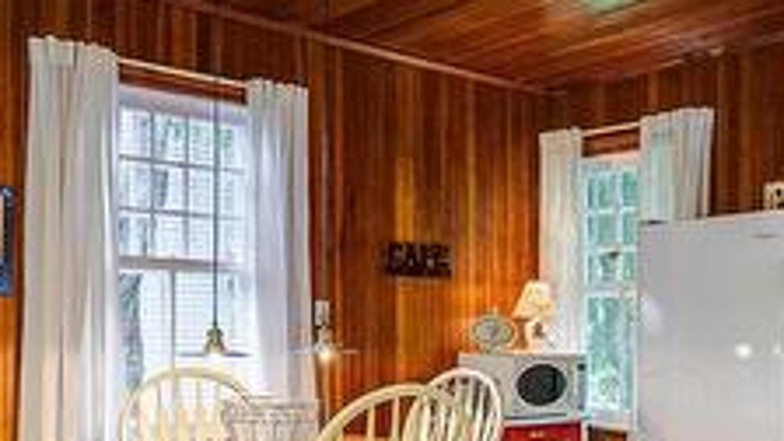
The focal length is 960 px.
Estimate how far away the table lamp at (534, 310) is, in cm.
491.0
